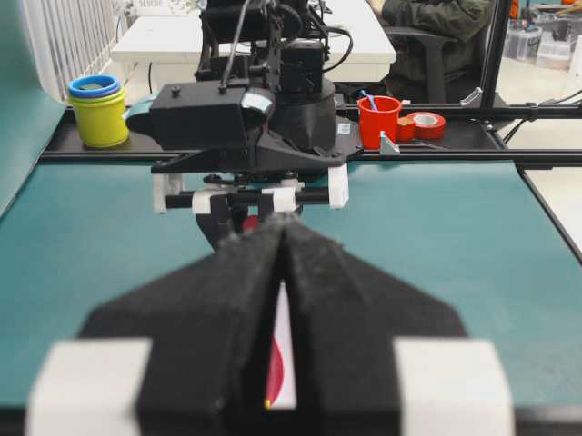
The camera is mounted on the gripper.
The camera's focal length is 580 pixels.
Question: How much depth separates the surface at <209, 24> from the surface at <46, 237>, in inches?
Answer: 7.4 inches

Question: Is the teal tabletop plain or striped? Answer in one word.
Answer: Plain

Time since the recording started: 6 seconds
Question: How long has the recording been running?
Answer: 6 seconds

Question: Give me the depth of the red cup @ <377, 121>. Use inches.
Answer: 33.3 inches

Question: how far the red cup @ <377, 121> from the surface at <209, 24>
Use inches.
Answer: 16.5 inches

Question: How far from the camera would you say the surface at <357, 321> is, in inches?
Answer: 2.5 inches

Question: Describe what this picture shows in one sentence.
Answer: A black robot arm with a gripper is mounted at the far side of a teal table, with colourful containers behind it and the camera's own dark gripper blurred in the foreground.

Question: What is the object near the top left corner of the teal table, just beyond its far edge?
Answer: It is a yellow cup or small bucket with a blue one stacked inside it.

